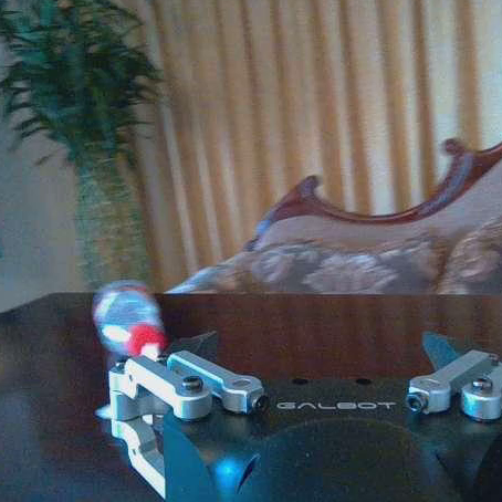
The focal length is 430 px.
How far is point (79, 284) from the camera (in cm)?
275.8
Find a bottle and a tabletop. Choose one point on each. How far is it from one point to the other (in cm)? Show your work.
Bottle: pixel (129, 319), depth ≈ 44.7 cm
Tabletop: pixel (338, 326), depth ≈ 47.2 cm
Gap across the image ≈ 21.9 cm
Depth gap = 47.2 − 44.7 = 2.5 cm
Total distance = √(gap across the image² + depth gap²) = √(21.9² + 2.5²) = 22.0 cm
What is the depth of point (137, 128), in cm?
263.9
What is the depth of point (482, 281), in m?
1.307
